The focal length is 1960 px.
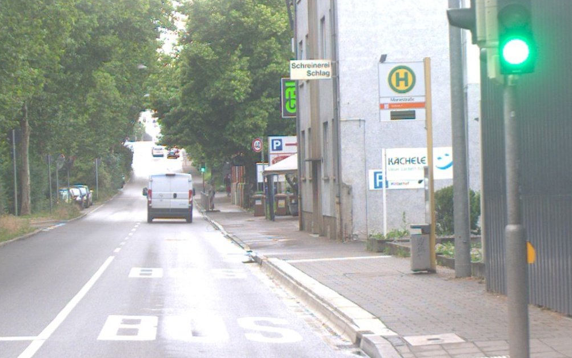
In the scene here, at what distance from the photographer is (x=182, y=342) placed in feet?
65.7

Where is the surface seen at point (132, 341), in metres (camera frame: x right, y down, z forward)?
(-1.60, 1.68, 20.41)

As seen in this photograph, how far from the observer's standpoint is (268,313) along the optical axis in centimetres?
2521

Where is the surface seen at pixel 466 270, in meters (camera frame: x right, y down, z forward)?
(2.84, 1.42, 30.94)

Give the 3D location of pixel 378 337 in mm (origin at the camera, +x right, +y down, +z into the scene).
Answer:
(938, 1596, 19866)

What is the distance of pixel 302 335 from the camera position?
21.5 meters

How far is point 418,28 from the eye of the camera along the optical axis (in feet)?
165

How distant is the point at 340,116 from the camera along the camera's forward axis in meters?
56.2

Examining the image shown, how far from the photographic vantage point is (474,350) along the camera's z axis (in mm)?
17925

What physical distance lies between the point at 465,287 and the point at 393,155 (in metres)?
23.7

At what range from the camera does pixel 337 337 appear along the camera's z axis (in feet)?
69.9

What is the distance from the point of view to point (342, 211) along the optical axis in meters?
56.8

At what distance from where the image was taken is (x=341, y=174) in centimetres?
5659
